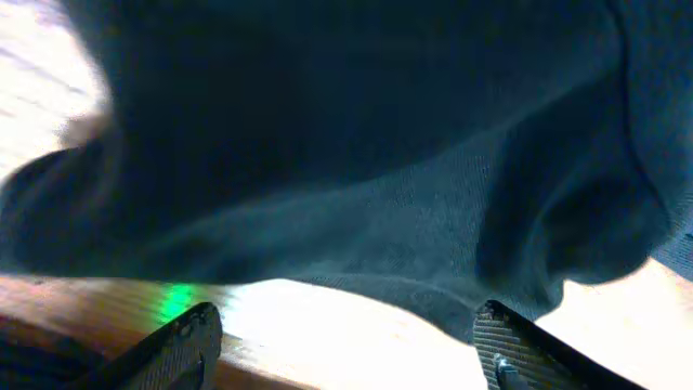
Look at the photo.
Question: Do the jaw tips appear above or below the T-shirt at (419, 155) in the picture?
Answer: below

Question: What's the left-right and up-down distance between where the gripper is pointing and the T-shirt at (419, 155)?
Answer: right: 2.0 cm, up: 3.9 cm

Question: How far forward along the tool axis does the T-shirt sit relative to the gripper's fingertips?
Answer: about 2.2 cm

